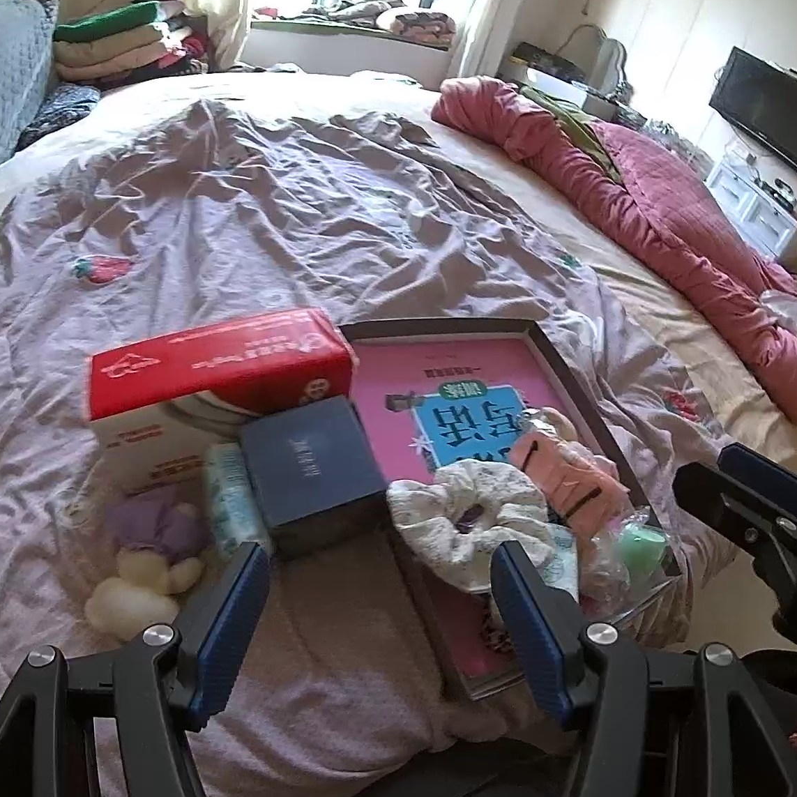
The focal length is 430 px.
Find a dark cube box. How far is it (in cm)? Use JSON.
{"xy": [316, 477], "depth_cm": 24.7}
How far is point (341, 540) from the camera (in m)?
0.28
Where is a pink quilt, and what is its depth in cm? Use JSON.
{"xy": [660, 216], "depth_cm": 69.1}
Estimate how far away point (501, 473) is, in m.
0.28
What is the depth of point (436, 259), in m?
0.47
